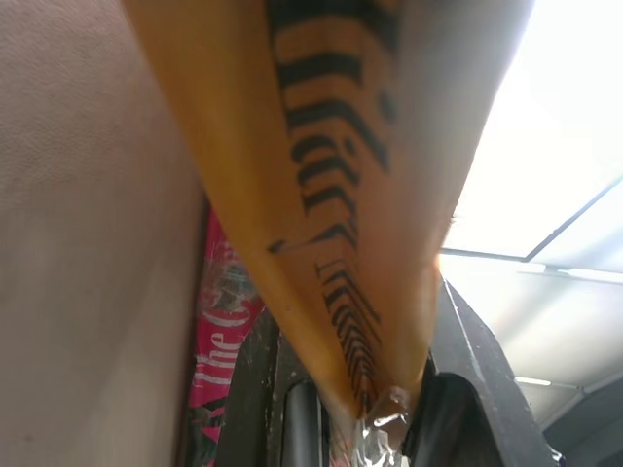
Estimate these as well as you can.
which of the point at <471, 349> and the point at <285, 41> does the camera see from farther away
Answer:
the point at <471, 349>
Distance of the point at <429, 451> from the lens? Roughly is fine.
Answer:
7 cm
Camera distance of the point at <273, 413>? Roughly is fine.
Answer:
6 cm
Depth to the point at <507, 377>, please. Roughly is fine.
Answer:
6 cm
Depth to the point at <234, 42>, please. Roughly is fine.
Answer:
4 cm
